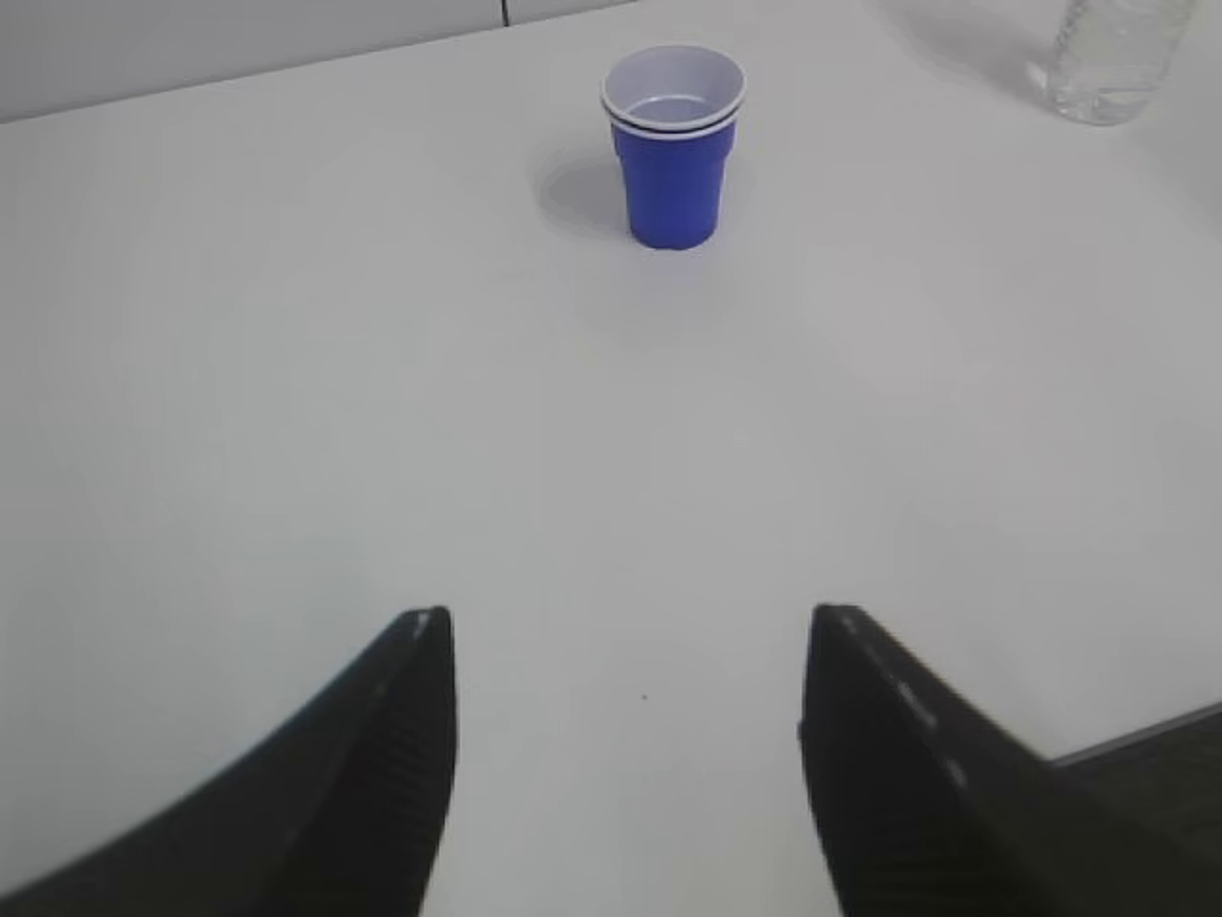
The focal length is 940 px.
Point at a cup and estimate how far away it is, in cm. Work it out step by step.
Location: (674, 142)
Endpoints: (641, 244), (683, 44)
Span in pixels = √((683 - 641)² + (244 - 44)²) = 204 px
Physical span ≈ 10.5 cm
Distance = focal length × physical span / span in pixels = 940 × 10.5 / 204 = 48.4 cm
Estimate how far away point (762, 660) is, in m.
0.37
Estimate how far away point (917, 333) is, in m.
0.47
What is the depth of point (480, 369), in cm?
47.0
